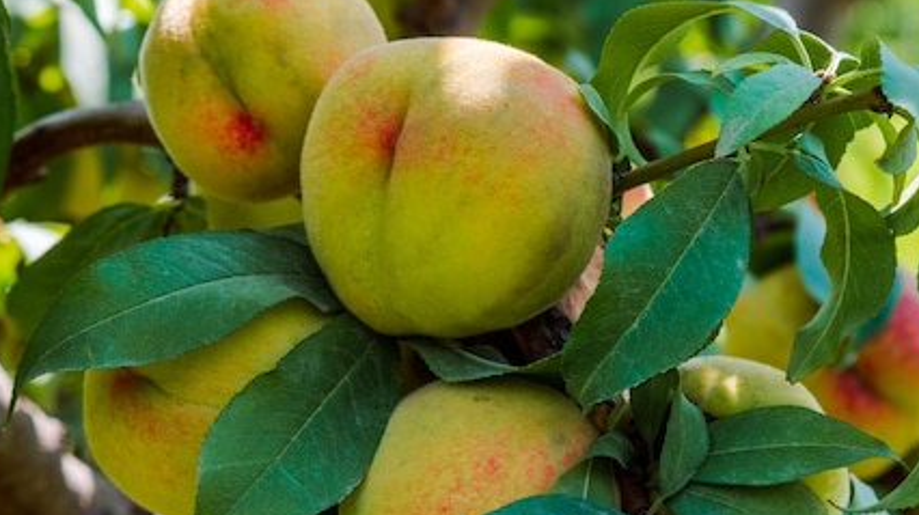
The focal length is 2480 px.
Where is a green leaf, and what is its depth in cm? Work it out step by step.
Position in the image: (171, 300)
Edges: (29, 343), (309, 257)
Apparent size = √((309 − 29)² + (343 − 257)²) = 293 px
Actual size ≈ 6.8 cm
Depth = focal length × actual size ÷ apparent size = 2480 × 6.8 ÷ 293 = 57.6 cm
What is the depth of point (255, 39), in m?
0.612
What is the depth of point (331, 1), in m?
0.625
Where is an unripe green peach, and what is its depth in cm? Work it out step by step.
Position in the image: (454, 186)
Edges: (303, 195), (611, 175)
Apparent size = √((611 − 303)² + (195 − 175)²) = 309 px
Actual size ≈ 7.1 cm
Depth = focal length × actual size ÷ apparent size = 2480 × 7.1 ÷ 309 = 57.0 cm
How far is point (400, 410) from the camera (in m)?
0.571
